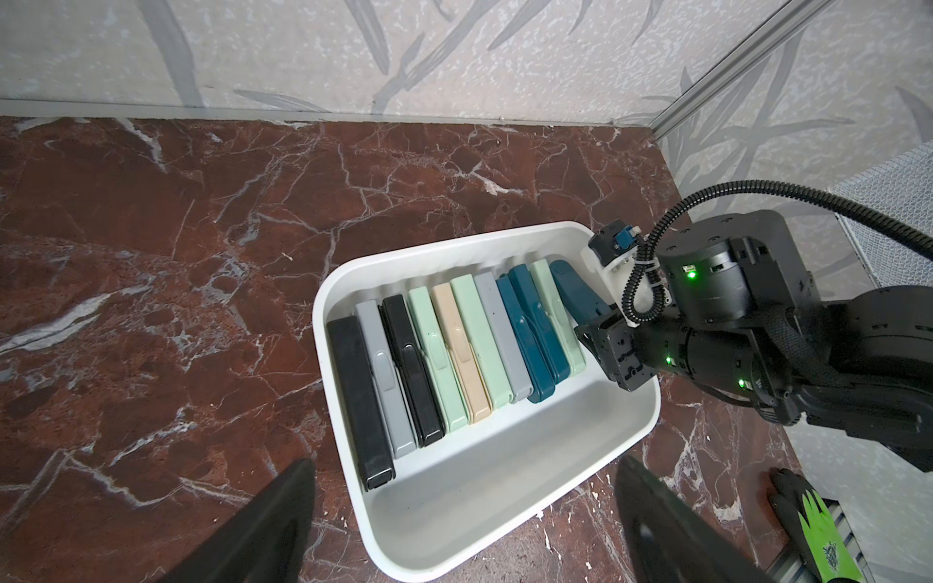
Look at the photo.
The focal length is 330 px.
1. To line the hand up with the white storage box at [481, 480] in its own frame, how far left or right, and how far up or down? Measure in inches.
right 0.7, down 9.0
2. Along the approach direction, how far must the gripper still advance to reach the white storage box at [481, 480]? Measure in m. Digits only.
0.156
